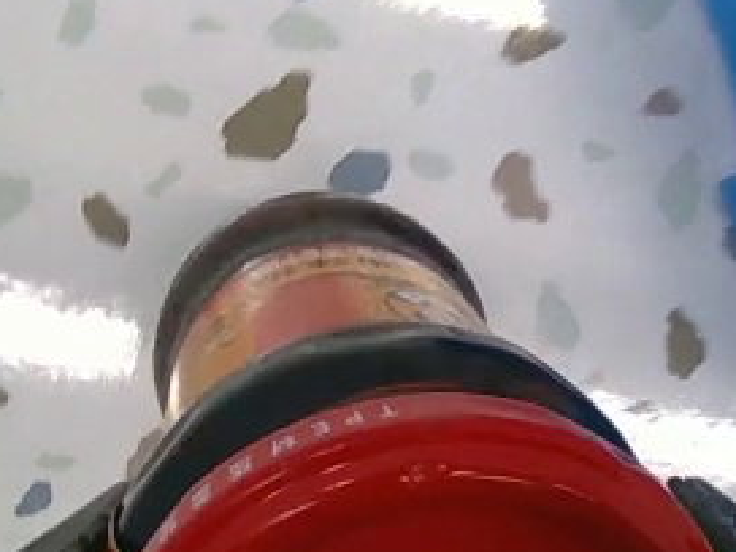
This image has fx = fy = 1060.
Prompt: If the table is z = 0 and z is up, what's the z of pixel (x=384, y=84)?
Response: 0 millimeters.

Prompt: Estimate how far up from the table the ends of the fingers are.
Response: 124 millimeters.

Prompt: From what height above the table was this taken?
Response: 264 millimeters.

